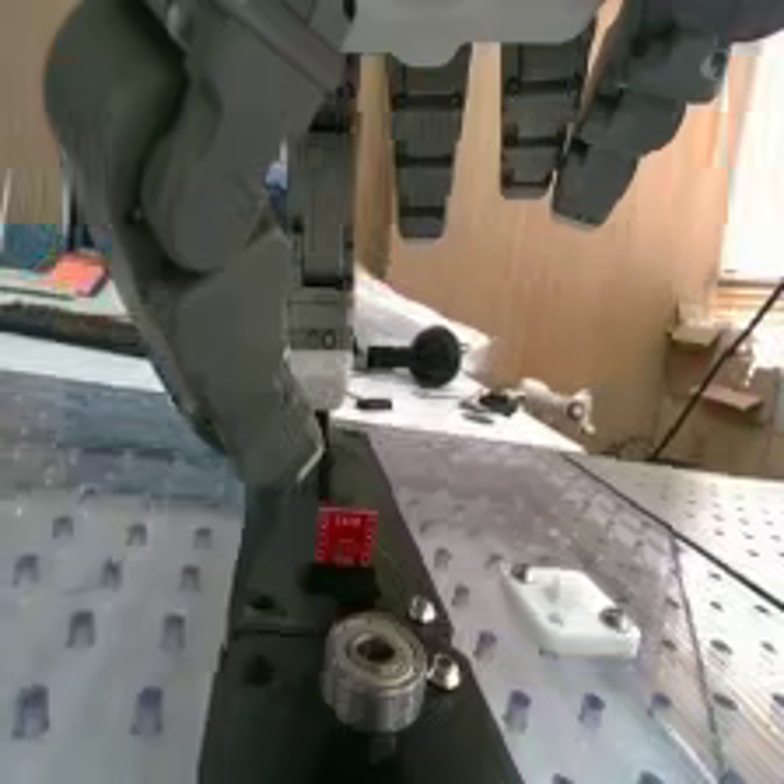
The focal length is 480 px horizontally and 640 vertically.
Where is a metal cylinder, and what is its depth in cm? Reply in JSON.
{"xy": [372, 680], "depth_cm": 9.9}
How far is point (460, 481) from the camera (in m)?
0.309
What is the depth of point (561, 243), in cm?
275.3
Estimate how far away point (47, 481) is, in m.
0.204
